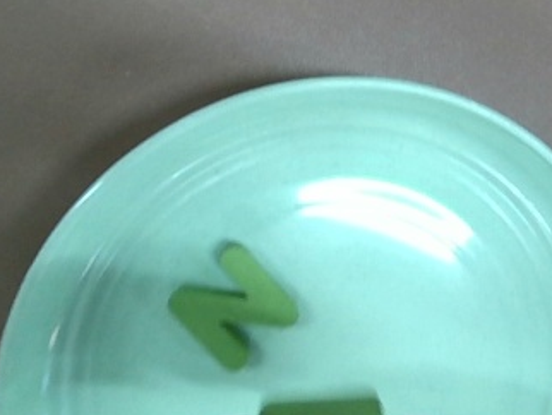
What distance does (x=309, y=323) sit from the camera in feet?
0.705

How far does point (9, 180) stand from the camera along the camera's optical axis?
0.664ft

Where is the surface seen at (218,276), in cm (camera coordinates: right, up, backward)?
(-1.7, -2.1, -20.8)

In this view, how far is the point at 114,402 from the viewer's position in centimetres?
21.0

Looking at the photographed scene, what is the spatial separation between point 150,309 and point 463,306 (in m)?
0.102

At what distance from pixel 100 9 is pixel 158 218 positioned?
0.203 feet

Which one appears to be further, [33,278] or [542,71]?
[542,71]

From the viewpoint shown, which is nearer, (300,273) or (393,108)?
(393,108)

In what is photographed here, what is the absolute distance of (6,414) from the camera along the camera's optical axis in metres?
0.191

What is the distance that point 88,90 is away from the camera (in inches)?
7.90

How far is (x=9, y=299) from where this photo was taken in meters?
0.208

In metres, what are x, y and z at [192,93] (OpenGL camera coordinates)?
(-0.024, 0.034, -0.203)

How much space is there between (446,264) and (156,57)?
0.112 meters

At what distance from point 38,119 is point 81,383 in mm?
78

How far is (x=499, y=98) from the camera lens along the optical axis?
0.212 meters

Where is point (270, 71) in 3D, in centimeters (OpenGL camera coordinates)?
(-0.1, 4.1, -20.4)

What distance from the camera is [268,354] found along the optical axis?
0.705 feet

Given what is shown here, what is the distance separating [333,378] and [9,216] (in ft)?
0.363

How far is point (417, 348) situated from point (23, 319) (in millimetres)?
120

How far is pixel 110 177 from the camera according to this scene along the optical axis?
177mm
